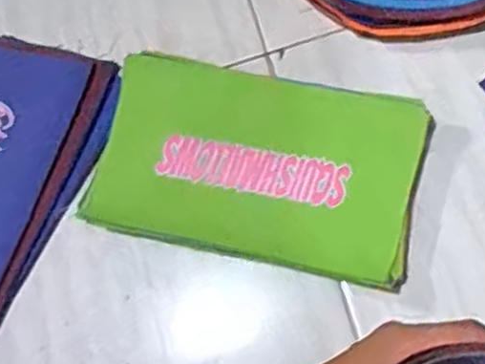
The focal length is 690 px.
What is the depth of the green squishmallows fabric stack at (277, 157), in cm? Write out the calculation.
Edges: (103, 148), (414, 203)
Actual size: about 29.3 cm
Apparent size = sqrt((414 - 103)^2 + (203 - 148)^2) = 316 px
Depth = focal length * actual size / apparent size = 690 * 29.3 / 316 = 64.0 cm
